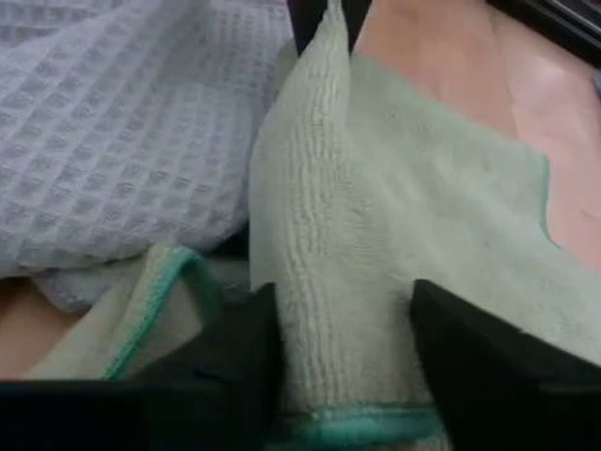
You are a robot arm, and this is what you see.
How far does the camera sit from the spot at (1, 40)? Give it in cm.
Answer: 13.2 cm
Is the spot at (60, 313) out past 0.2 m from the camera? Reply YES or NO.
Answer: NO
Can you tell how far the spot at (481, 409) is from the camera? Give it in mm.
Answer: 70 mm
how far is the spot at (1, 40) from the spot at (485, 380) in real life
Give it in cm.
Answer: 16.7 cm
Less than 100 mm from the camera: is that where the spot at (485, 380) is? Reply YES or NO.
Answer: YES
